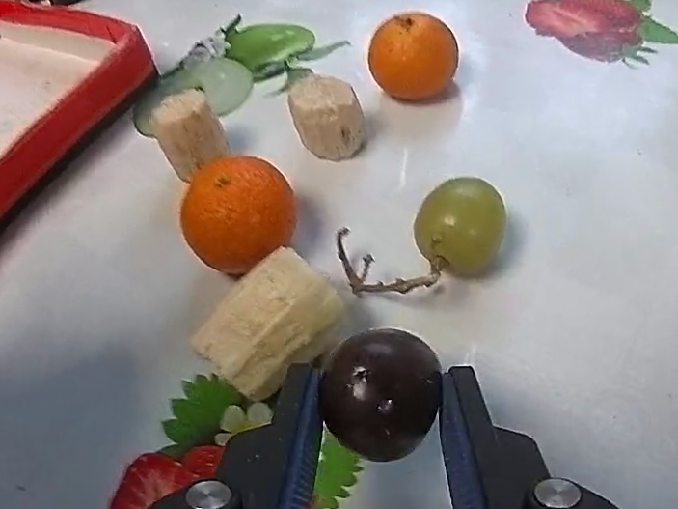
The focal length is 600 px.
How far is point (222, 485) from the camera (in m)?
0.079
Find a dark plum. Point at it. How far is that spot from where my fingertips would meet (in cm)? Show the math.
Where the fingertips would meet: pixel (380, 394), depth ≈ 12.9 cm
Dark plum: pixel (380, 397), depth ≈ 11.2 cm
Forward = object depth - fingertip depth = 11.2 - 12.9 = -1.7 cm
Right of the fingertips ≈ 0.0 cm
Down from the fingertips ≈ -0.4 cm
Distance = sqrt(forward^2 + right^2 + down^2) = sqrt((-1.7)^2 + 0.0^2 + (-0.4)^2) = 1.7 cm
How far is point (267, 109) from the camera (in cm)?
23.9
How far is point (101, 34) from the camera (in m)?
0.268
